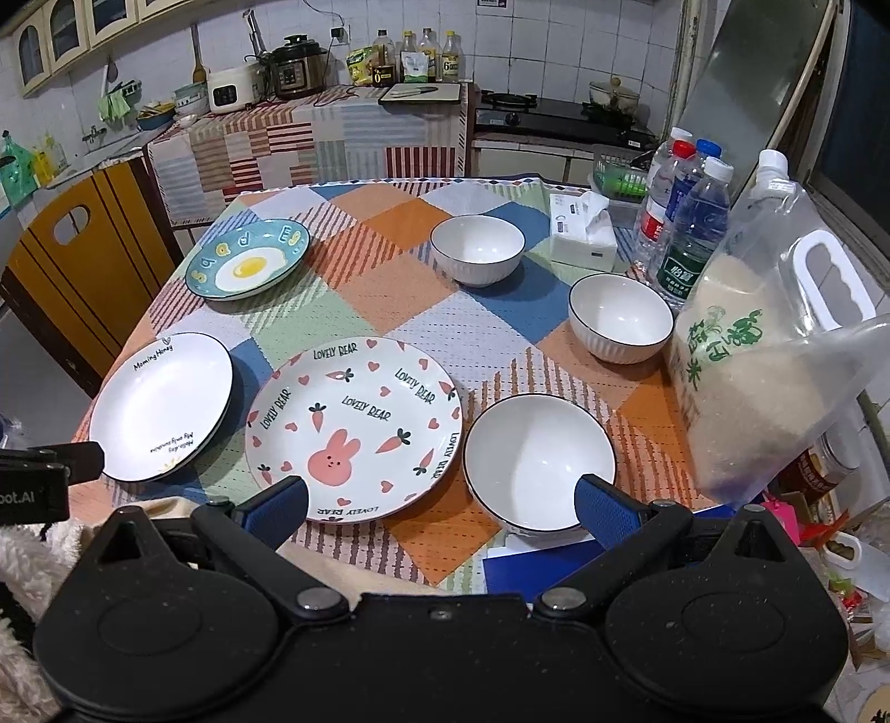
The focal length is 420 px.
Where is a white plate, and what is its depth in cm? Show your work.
Position in the image: (362, 417)
Opposite edges: (249, 465), (457, 396)
Apparent size = √((457 - 249)² + (465 - 396)²) = 219 px
Physical size ≈ 19.7 cm
Depth = focal length · physical size / apparent size = 420 · 19.7 / 219 = 37.8 cm
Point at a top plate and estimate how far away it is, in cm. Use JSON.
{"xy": [242, 262], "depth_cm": 56.4}
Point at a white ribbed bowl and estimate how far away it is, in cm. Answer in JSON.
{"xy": [622, 322], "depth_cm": 44.6}
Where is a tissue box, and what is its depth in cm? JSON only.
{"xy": [582, 239], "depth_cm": 51.3}
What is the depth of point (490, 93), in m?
1.388
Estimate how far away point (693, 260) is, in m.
0.373
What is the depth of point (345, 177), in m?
1.399
